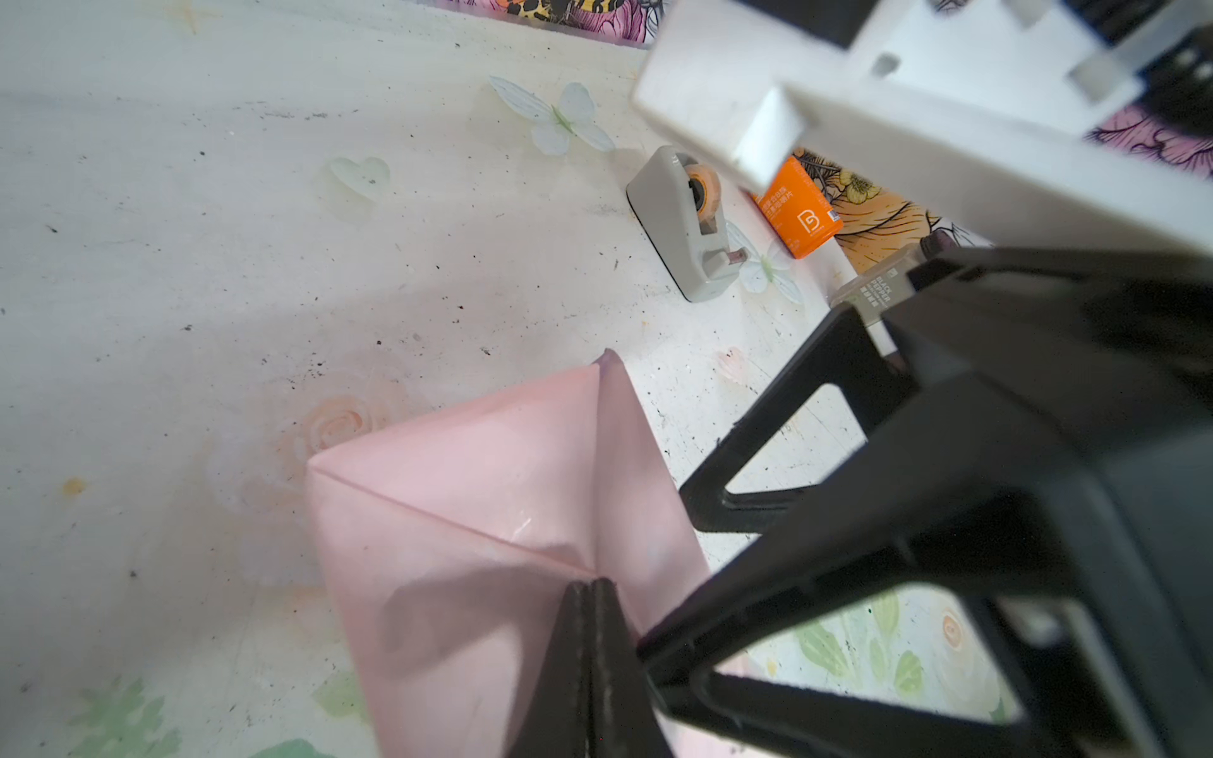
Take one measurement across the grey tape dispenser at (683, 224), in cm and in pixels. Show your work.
Actual span ≈ 6.2 cm
Opposite edges: (651, 243), (720, 204)
Span in pixels = √((720 − 651)² + (243 − 204)²) = 79 px
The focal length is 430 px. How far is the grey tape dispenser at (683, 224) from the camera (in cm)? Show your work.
Distance = focal length × actual span / span in pixels = 430 × 6.2 / 79 = 33.7 cm
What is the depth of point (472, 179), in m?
0.311
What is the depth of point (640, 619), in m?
0.104
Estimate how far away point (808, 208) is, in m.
0.433
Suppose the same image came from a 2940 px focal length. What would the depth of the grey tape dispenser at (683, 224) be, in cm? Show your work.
Distance = focal length × actual span / span in pixels = 2940 × 6.2 / 79 = 230.7 cm
